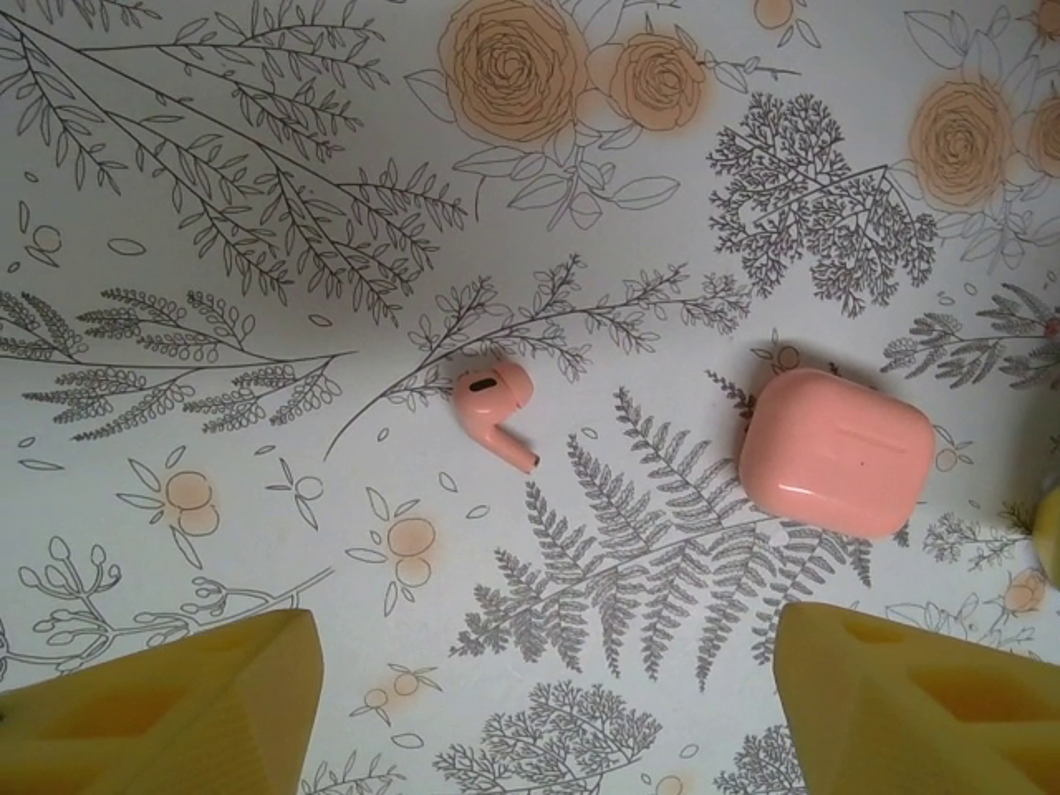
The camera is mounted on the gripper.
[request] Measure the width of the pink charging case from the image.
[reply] around 5.8 cm
